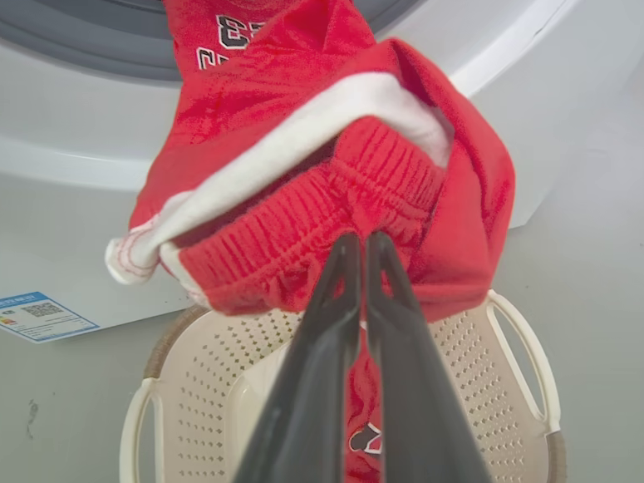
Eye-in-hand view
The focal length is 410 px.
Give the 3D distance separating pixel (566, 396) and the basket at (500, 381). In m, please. The actual distance between pixel (566, 396) and the basket at (500, 381) is close to 0.140 m.
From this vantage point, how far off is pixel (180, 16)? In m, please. The camera is separated from pixel (180, 16) by 0.244 m.
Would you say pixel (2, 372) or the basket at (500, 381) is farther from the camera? Of pixel (2, 372) and the basket at (500, 381), the one sitting further away is pixel (2, 372).
